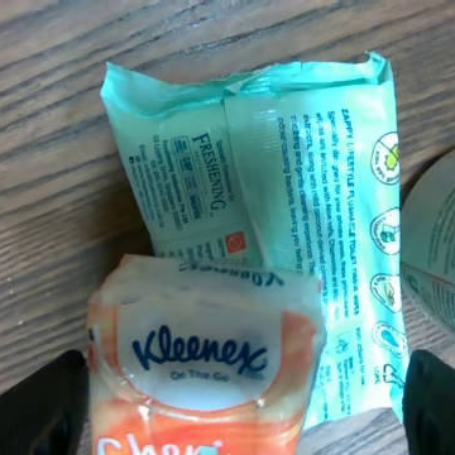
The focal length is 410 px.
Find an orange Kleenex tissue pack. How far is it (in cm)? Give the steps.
Pixel: (207, 329)
Edges: (89, 355), (320, 355)
Size in the image = 320 - 89 = 231 px
Real size: about 4.9 cm
Distance = focal length * real size / size in the image = 410 * 4.9 / 231 = 8.7 cm
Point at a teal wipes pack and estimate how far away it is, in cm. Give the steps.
Pixel: (260, 152)
Edges: (155, 247), (400, 236)
Size in the image = sqrt((400 - 155)^2 + (247 - 236)^2) = 245 px
Real size: about 6.5 cm
Distance = focal length * real size / size in the image = 410 * 6.5 / 245 = 10.9 cm
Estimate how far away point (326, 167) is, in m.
0.102
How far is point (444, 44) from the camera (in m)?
0.126
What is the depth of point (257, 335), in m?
0.085
